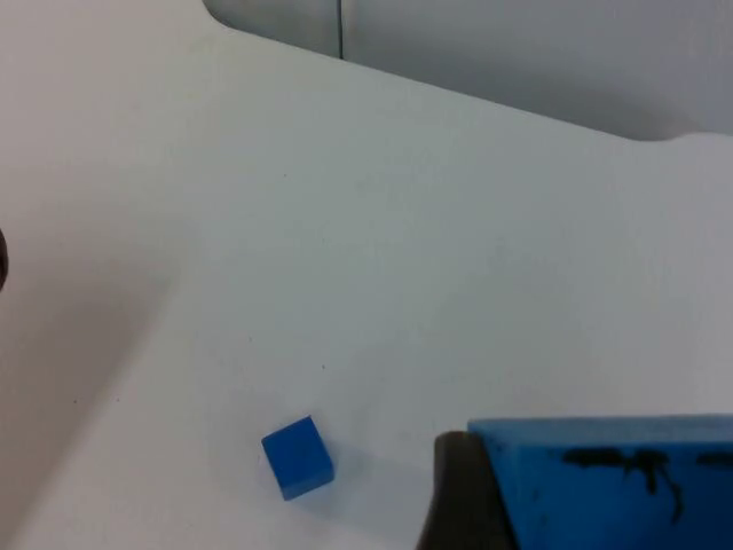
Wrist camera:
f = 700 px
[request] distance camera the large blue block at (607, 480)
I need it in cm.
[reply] Maybe 8.3 cm.
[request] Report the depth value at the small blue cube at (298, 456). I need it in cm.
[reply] About 36.2 cm from the camera.
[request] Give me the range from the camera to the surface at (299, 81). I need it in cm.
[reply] Depth: 53.7 cm.
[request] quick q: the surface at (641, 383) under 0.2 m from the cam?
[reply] Nope.
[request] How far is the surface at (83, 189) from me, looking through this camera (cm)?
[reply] It's 48.4 cm away.
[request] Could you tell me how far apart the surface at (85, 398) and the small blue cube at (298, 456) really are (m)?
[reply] The distance is about 0.138 m.
